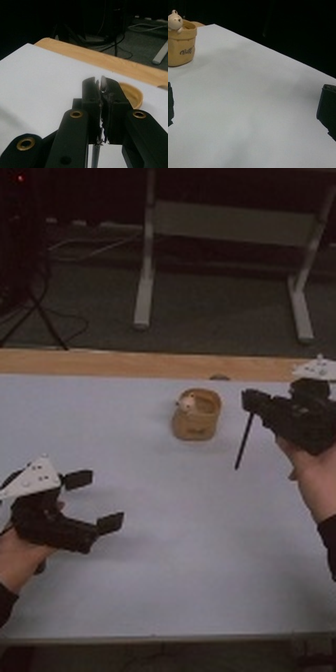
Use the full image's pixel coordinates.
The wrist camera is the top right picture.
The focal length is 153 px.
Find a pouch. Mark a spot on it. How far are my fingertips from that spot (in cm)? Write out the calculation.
Where the fingertips would meet: pixel (243, 94), depth ≈ 11.4 cm
Pouch: pixel (175, 44), depth ≈ 28.8 cm
Ahead = object depth - fingertip depth = 28.8 - 11.4 = 17.4 cm
Right of the fingertips ≈ -11.5 cm
Down from the fingertips ≈ -8.3 cm
Straight-line distance = sqrt(ahead^2 + right^2 + down^2) = sqrt(17.4^2 + (-11.5)^2 + (-8.3)^2) = 22.4 cm
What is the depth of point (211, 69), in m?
0.344
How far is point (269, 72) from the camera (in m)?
0.404
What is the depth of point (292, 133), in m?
0.250
